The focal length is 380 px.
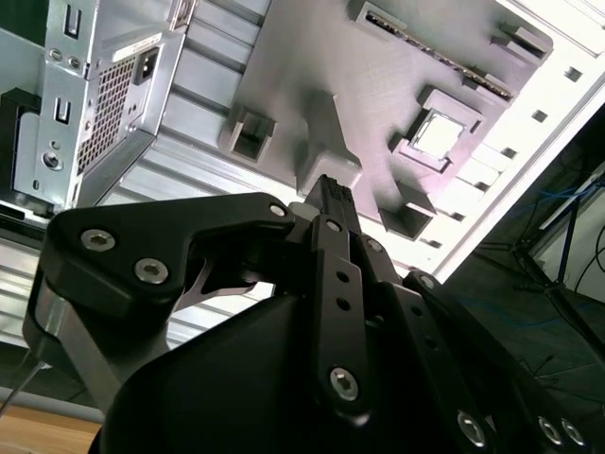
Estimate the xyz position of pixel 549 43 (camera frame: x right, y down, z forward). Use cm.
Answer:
(18.9, -13.8, 28.2)

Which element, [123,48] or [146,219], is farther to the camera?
[123,48]

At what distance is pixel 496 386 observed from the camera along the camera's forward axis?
3.55 inches

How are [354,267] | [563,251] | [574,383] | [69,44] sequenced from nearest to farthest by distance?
[354,267]
[69,44]
[563,251]
[574,383]

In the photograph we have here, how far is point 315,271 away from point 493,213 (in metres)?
0.361

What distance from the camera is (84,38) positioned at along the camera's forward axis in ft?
0.469

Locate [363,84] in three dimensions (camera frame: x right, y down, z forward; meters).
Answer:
(0.052, -0.118, 0.313)

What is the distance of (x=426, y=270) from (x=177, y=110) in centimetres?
31.6

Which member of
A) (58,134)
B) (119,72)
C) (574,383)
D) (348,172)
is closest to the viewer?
(58,134)

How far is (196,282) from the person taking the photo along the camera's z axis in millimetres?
103

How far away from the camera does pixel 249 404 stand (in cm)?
6.1

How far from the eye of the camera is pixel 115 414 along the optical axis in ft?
0.172

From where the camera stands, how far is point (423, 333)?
0.086 m

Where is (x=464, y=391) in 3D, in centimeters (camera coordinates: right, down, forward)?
(3.3, 3.3, 7.4)

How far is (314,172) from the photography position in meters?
0.204

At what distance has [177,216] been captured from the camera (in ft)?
0.304

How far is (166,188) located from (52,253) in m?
0.317

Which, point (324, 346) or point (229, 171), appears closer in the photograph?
point (324, 346)

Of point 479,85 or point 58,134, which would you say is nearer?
point 58,134

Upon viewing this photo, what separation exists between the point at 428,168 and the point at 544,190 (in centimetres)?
124.9

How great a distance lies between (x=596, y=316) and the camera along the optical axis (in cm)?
160.1

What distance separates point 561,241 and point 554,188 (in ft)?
0.636

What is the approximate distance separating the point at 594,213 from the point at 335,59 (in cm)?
132.5
